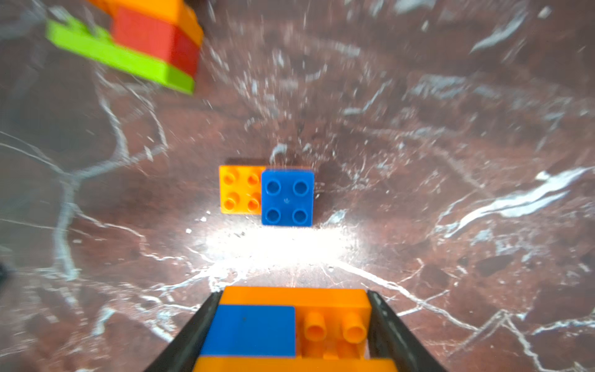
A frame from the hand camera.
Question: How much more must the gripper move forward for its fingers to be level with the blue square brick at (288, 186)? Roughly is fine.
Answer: About 0.05 metres.

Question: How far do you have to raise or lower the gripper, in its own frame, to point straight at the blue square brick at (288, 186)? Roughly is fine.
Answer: Up: 0.03 metres.

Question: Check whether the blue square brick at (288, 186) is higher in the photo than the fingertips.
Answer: Yes.

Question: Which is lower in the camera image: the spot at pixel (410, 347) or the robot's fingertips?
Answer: The spot at pixel (410, 347).

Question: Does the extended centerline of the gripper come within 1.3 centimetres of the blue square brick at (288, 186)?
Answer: No.

